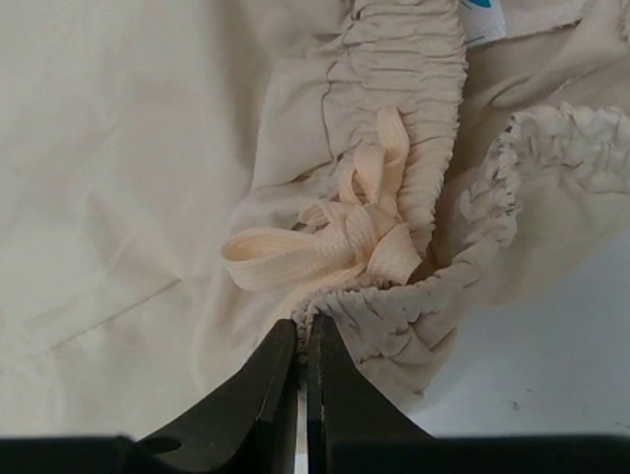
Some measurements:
[request] Estimate the distance from the camera to the gathered elastic waistband at 399,87.
[reply] 20.7 cm
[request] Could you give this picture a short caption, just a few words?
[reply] Gripper at a beige gathered waistband
[request] So is the drawstring bow at 340,230 further from the camera than 30 cm, would you say?
[reply] no
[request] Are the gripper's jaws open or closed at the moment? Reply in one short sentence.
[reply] The gripper is closed, with its tips brought together at the edge of the fabric.
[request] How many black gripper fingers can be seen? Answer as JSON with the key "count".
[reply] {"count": 2}
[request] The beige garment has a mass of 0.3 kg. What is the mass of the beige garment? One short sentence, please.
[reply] The beige garment has a mass of 0.3 kg.
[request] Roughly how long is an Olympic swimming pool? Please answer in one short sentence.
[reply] An Olympic swimming pool is 50 metres long.
